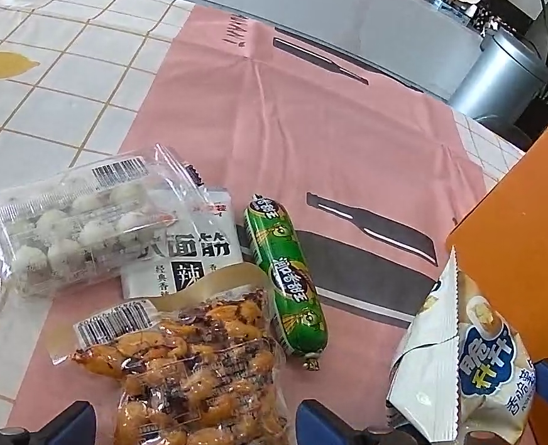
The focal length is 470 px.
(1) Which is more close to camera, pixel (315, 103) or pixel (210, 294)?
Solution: pixel (210, 294)
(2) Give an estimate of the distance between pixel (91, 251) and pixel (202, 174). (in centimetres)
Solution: 9.7 centimeters
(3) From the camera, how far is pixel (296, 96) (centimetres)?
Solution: 36.3 centimeters
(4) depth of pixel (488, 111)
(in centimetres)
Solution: 154.2 centimeters
